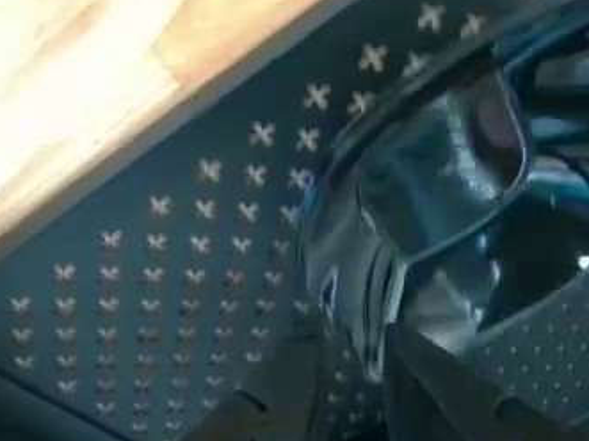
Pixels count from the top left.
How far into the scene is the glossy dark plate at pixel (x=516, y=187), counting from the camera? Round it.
15 cm

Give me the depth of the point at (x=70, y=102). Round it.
13 cm

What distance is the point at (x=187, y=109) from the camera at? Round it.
13 cm

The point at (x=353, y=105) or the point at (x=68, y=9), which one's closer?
the point at (x=68, y=9)

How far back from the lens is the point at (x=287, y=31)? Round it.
13 cm

